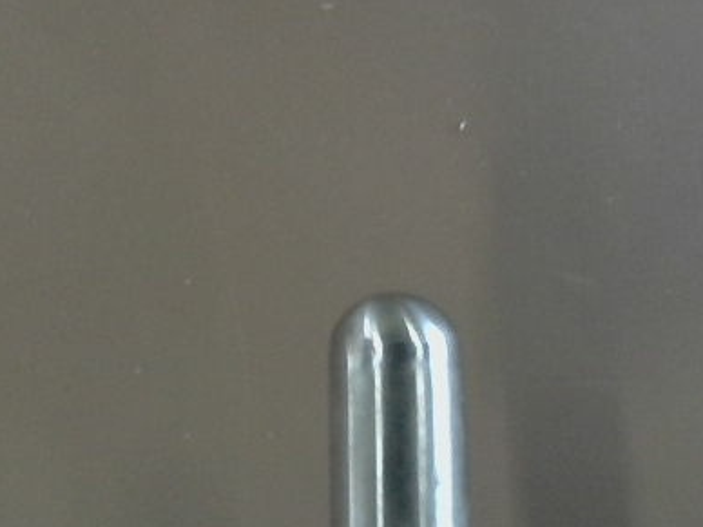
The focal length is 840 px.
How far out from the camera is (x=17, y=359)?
22.2 cm

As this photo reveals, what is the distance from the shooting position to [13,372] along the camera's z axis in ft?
0.73

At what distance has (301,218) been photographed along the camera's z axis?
0.23 meters

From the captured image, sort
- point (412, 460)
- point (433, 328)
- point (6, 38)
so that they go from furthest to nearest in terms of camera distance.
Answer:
1. point (6, 38)
2. point (433, 328)
3. point (412, 460)

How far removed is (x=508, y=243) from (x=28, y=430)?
5.33 inches

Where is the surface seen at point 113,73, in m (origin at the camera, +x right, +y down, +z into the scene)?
(-0.064, -0.051, 0.223)

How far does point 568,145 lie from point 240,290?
97 millimetres

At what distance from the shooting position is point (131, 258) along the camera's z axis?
0.22 m

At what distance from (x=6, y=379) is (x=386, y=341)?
0.12 metres

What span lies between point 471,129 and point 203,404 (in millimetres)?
102

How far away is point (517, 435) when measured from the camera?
0.23 metres

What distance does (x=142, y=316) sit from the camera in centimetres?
22.4

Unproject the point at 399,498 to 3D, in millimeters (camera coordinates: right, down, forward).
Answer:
(8, 39, 145)

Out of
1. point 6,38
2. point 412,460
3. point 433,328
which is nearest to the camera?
point 412,460

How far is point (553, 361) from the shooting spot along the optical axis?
0.23 m

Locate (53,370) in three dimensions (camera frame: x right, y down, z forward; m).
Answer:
(-0.078, 0.028, 0.223)

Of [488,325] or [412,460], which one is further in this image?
[488,325]

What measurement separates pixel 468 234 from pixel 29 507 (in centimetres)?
13.5

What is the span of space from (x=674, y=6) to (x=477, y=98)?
61mm

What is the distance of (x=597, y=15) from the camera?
22.8cm

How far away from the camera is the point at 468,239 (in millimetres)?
226

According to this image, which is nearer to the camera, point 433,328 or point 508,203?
point 433,328

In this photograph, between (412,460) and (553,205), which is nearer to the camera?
(412,460)
